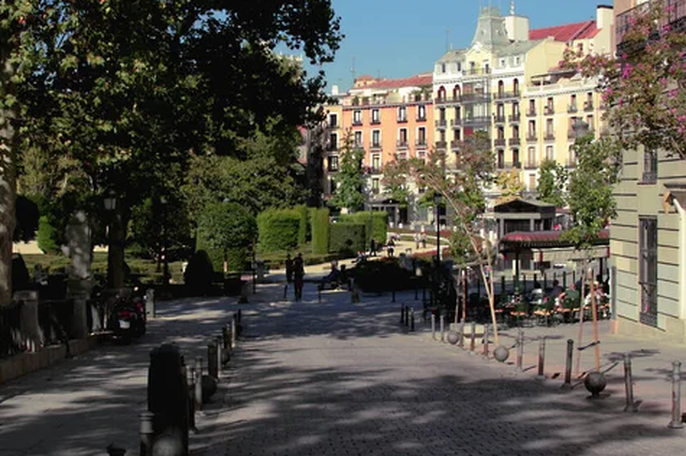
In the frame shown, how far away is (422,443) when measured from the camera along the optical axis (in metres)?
11.3

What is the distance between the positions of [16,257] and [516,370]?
84.0 feet

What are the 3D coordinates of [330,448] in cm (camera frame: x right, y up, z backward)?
(-14, -242, -1103)

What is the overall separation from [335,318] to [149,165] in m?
9.87

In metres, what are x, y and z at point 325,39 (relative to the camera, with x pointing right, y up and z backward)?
(-0.47, 5.09, -27.21)

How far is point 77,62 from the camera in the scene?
18.6 m

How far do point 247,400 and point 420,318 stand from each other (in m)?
19.8

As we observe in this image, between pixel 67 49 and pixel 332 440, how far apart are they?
36.3 feet

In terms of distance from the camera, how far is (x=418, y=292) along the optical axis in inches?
1916

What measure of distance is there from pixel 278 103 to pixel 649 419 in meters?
16.7

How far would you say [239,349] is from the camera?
2434 centimetres

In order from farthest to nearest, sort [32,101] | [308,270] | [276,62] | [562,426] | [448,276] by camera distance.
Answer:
[308,270], [448,276], [276,62], [32,101], [562,426]

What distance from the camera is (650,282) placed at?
26.2 metres

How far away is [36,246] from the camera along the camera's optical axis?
78.4 meters

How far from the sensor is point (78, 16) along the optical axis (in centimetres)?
1826

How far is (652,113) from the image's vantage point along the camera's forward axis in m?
13.4

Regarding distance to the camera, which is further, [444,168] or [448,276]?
[448,276]

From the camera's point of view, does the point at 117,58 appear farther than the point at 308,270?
No

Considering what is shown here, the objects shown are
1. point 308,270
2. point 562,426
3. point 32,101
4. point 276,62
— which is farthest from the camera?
point 308,270

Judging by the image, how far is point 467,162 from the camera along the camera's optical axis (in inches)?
1095

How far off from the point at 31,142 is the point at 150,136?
5768 mm

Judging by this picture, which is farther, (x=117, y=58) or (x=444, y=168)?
(x=444, y=168)

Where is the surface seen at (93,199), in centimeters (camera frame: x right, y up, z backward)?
(-793, 89, -3176)
